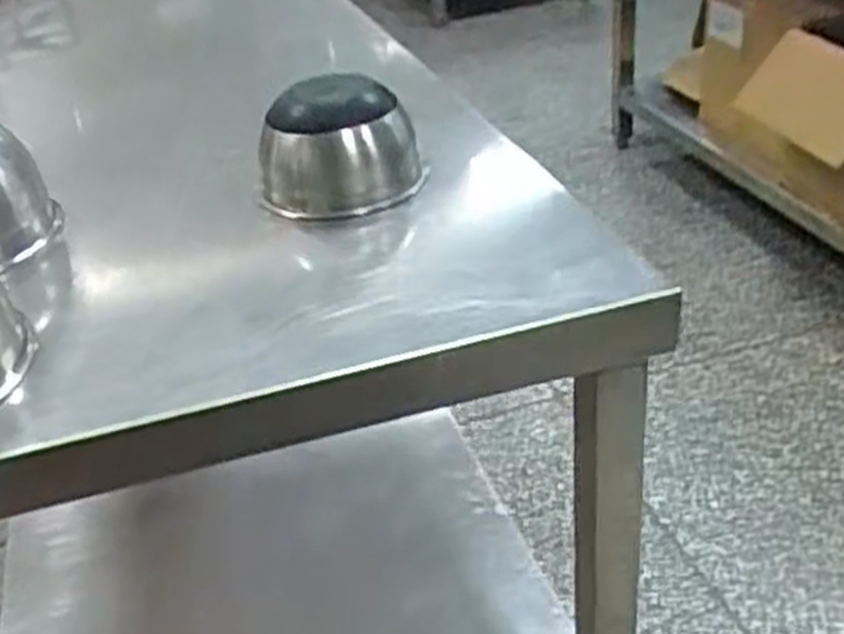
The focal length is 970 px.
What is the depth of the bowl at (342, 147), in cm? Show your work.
Endpoints: (258, 163), (425, 164)
Physical size ~ 18.7 cm
Size in pixels = sqrt((425 - 258)**2 + (164 - 163)**2) = 167 px
Distance = focal length * physical size / size in pixels = 970 * 18.7 / 167 = 108.6 cm
